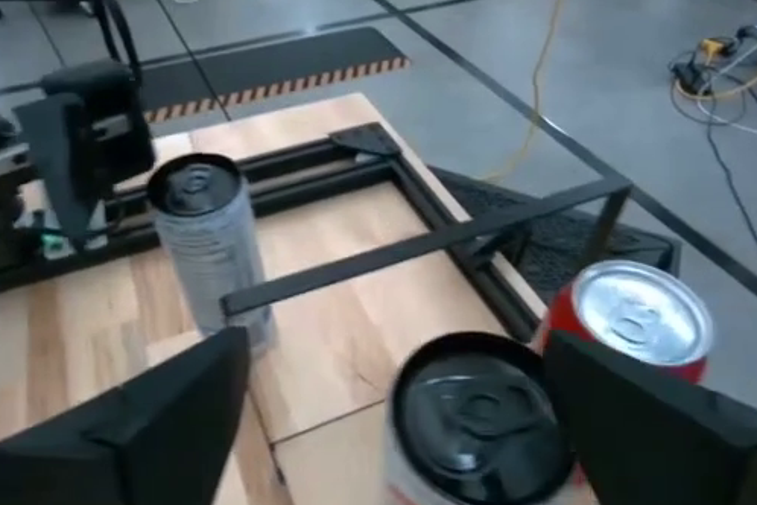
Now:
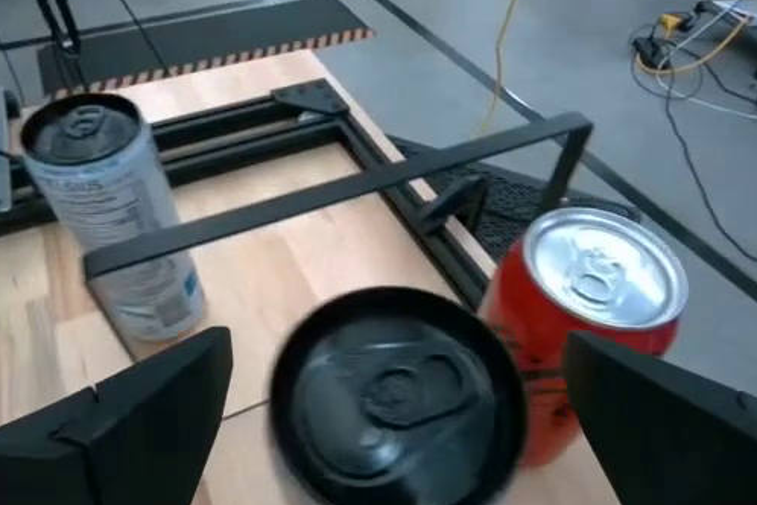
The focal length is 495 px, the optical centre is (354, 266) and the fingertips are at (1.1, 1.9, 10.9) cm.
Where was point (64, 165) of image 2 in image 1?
[183, 216]
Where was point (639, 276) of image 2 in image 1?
[672, 320]
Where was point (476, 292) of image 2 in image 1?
[521, 323]
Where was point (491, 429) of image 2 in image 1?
[554, 442]
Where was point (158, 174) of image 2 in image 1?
[251, 221]
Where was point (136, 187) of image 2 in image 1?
[235, 233]
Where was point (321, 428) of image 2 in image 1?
[428, 435]
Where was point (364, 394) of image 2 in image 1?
[459, 412]
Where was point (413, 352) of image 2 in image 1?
[495, 383]
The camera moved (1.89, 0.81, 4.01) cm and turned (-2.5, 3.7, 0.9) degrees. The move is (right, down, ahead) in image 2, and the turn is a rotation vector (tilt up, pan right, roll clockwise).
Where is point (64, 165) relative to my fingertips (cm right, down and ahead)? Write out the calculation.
Match in image 1: (183, 216)
Lens distortion: small
With the camera's turn undone = (183, 216) rotated by (2.5, -3.7, -0.9) degrees = (144, 196)
Shift in x = 144 - 64 = 80 px
Pixels from centre = 144 - 354 = -210 px
Depth = (focal length × move right - pixels from centre × move ahead) / shift = (495 × 1.89 - (-210) × 4.01) / 80 = (935.55 - (-842.1)) / 80 = 1777.65 / 80 = 22.2 cm
Right of the camera ≈ -13.2 cm
Down from the camera ≈ -4.6 cm
Offset = (right, down, depth) - fingertips = (-13.2, -4.6, 22.2) - (1.1, 1.9, 10.9) = (-14.3, -6.5, 11.3) cm
Would closing now pinch that exact spot? no
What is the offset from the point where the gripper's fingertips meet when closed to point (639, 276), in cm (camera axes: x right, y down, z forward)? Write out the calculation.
Match in image 1: (672, 320)
Lens distortion: small, but the point shifts too little to triangulate reliably
Depth ≈ 16.8 cm
Right of the camera = (x - centre x) × depth / focal length = (639 - 354) × 16.8 / 495 = 9.7 cm
Down from the camera = (y - centre y) × depth / focal length = (276 - 266) × 16.8 / 495 = 0.3 cm
Offset = (right, down, depth) - fingertips = (9.7, 0.3, 16.8) - (1.1, 1.9, 10.9) = (8.6, -1.6, 5.9) cm
Would closing now pinch that exact spot? no
